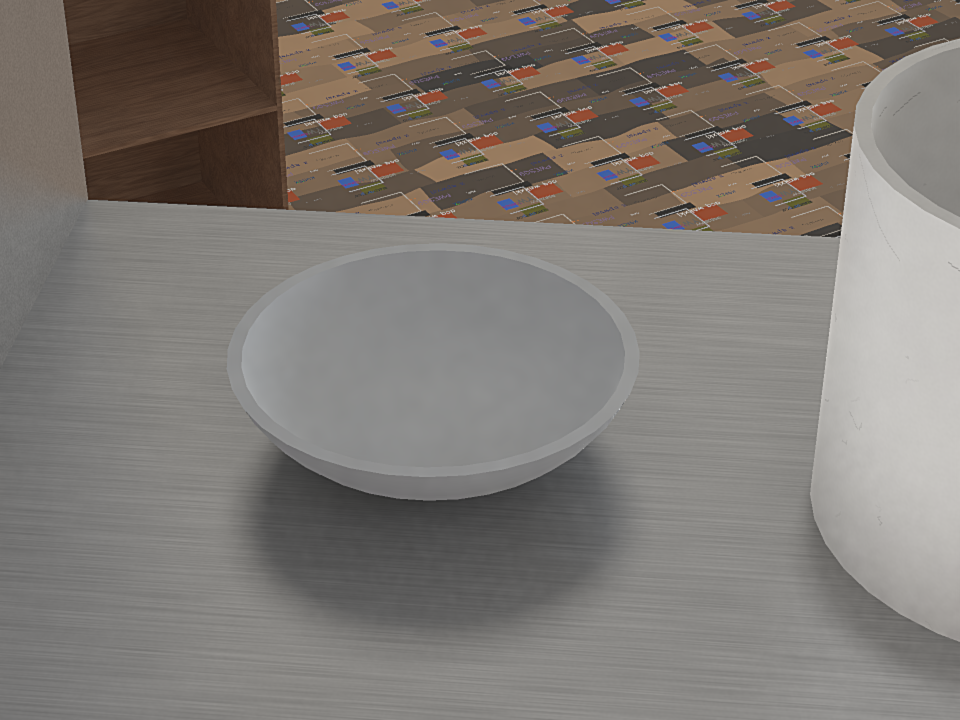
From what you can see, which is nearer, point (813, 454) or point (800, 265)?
point (813, 454)

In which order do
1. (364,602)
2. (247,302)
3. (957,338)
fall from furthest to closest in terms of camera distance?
(247,302) > (364,602) > (957,338)

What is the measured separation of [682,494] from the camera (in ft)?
1.340

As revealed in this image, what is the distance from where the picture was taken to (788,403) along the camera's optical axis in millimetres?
434

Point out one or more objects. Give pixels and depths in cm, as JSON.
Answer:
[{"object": "bowl", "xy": [433, 368], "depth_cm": 43.8}]

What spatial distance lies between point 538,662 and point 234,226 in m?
0.171

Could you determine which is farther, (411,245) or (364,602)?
(411,245)

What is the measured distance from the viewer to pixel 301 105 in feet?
9.668

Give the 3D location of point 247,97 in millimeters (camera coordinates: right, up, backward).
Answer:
(-238, 269, -2062)

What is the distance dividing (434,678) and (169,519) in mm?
70

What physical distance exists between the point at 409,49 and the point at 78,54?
1.020 m

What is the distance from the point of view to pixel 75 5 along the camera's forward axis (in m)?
2.143

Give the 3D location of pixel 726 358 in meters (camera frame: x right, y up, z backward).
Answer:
(0.055, 0.000, -0.448)

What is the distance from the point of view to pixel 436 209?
2.699m

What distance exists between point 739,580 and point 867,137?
0.292ft

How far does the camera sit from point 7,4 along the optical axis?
436mm

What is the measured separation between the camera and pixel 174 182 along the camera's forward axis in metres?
2.317

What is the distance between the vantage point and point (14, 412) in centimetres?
43.1
